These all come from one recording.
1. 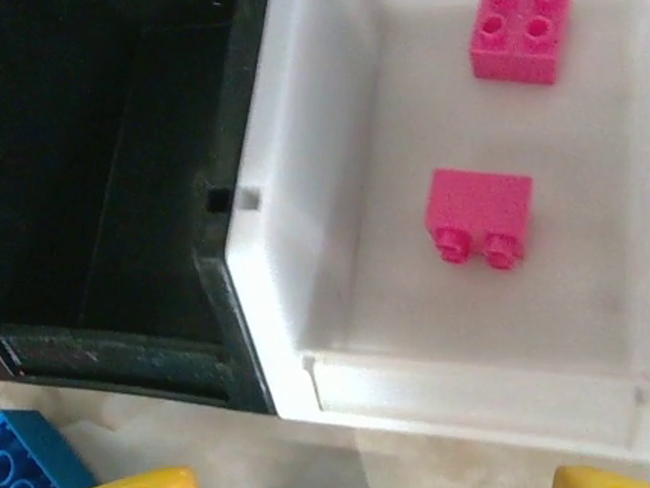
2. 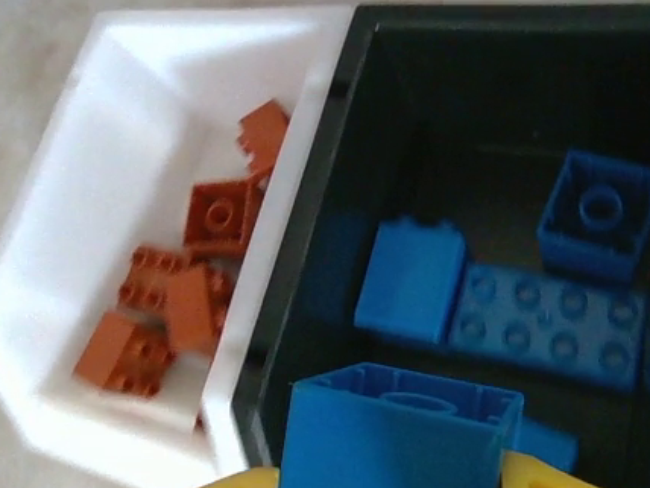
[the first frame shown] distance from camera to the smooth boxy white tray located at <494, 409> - 0.17 meters
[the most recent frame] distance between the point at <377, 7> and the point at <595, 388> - 0.15 meters
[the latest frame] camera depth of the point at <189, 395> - 0.27 meters
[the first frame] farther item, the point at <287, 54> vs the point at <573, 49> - The point at <573, 49>
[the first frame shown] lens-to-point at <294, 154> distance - 0.17 meters
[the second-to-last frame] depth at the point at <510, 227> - 0.18 meters
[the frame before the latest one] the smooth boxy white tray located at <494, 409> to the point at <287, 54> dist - 0.12 meters
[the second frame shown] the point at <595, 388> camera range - 0.20 meters
